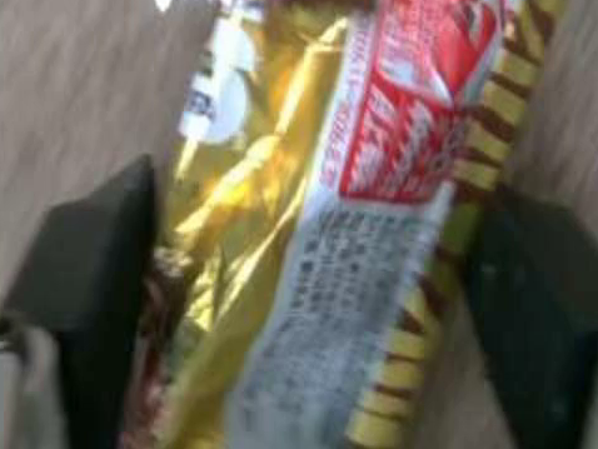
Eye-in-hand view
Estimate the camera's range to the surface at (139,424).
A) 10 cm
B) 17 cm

A)

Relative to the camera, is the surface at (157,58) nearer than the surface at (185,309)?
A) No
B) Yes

A)

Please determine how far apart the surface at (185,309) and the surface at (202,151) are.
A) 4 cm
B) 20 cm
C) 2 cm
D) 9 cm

C)

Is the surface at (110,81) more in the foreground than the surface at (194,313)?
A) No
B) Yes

A)

